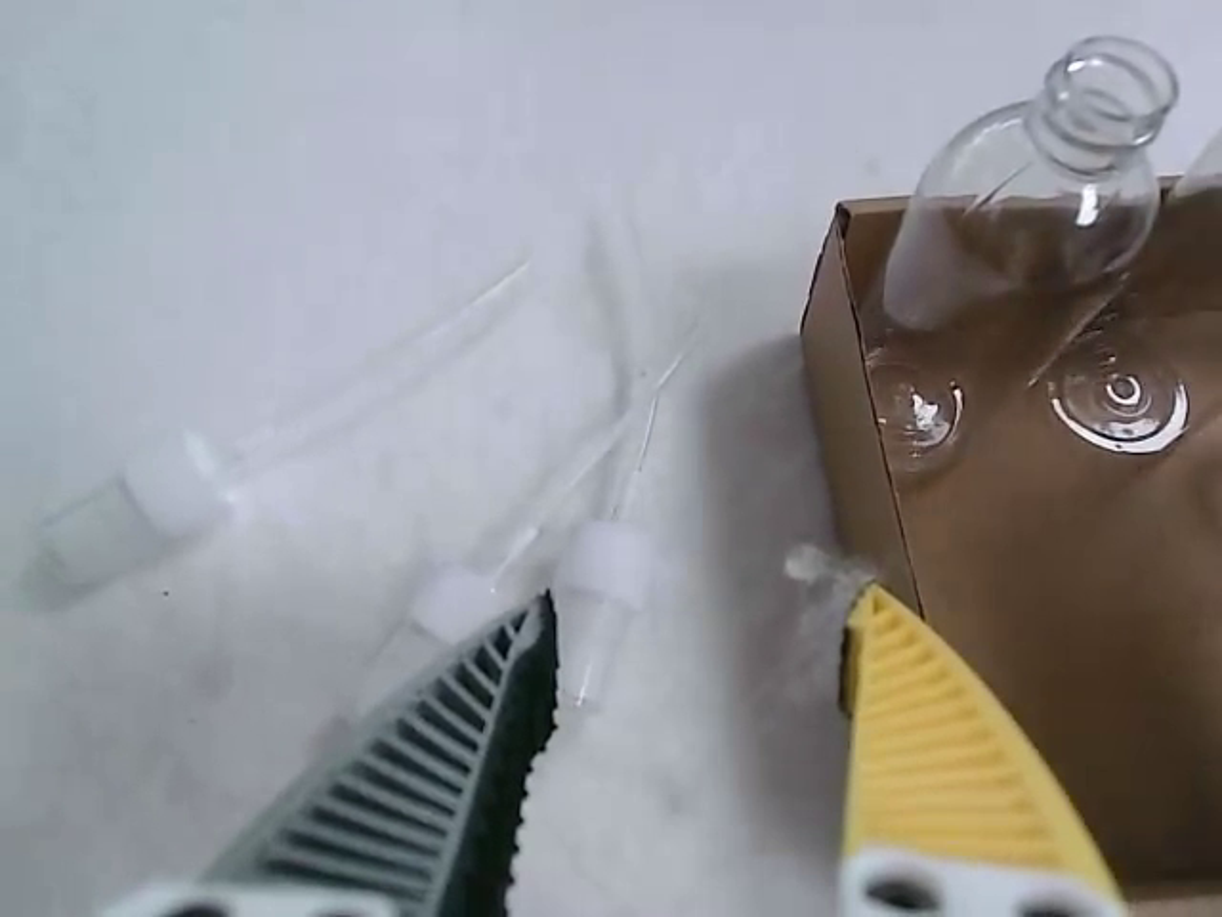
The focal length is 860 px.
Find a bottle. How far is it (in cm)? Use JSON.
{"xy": [1033, 209], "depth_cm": 15.4}
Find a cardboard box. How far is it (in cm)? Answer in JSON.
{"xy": [1062, 558], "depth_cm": 21.1}
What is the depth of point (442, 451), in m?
0.225
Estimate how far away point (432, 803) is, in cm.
9.0
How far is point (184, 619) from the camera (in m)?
0.206
